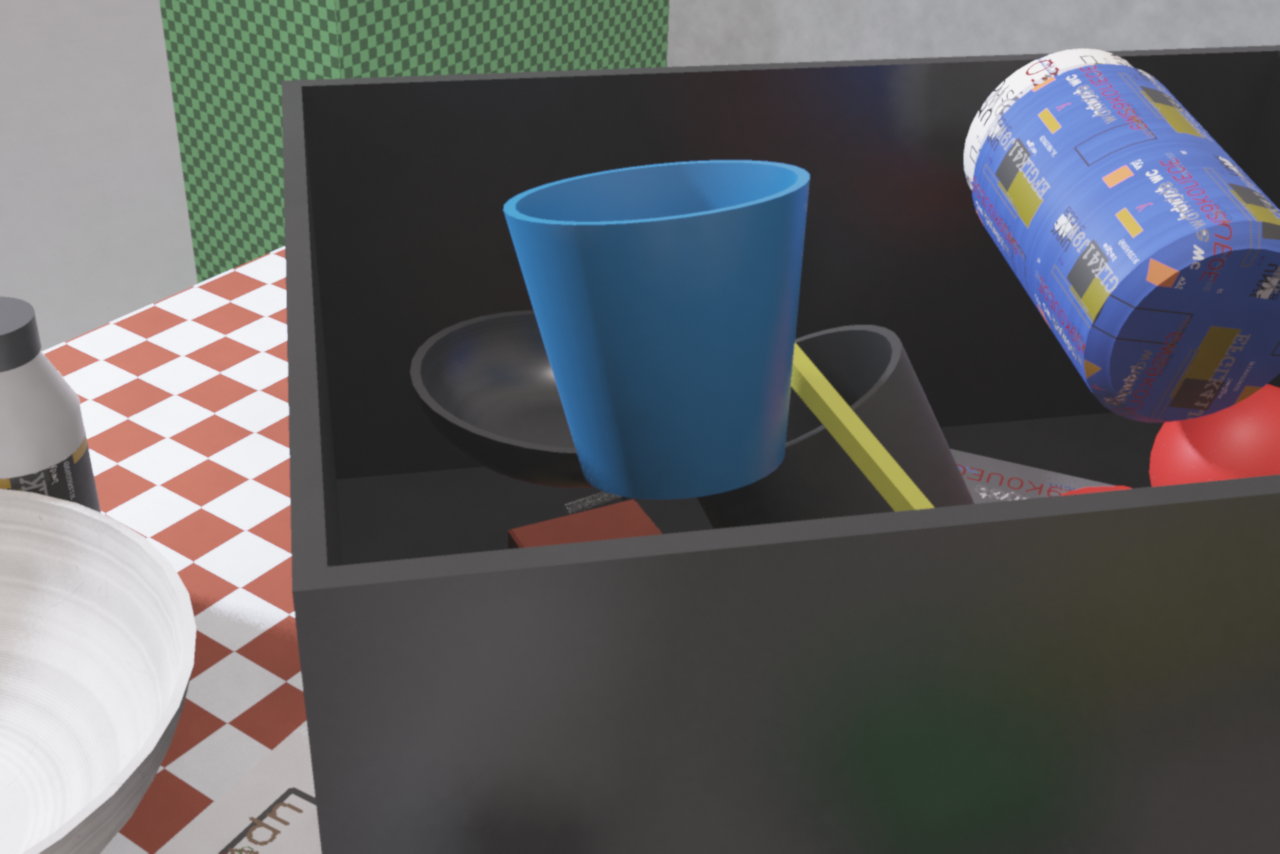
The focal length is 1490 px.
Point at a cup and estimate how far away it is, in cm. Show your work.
Location: (669, 317)
Opposite edges: (544, 342), (796, 320)
Apparent size = sqrt((796 - 544)^2 + (342 - 320)^2) = 253 px
True size: about 6.5 cm
Distance from the camera = focal length * true size / apparent size = 1490 * 6.5 / 253 = 38.3 cm
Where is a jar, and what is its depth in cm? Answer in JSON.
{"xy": [1130, 235], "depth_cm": 46.5}
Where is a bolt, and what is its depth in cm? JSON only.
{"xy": [589, 502], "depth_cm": 59.9}
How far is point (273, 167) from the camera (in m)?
2.060
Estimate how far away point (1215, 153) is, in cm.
49.0
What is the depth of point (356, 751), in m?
0.308
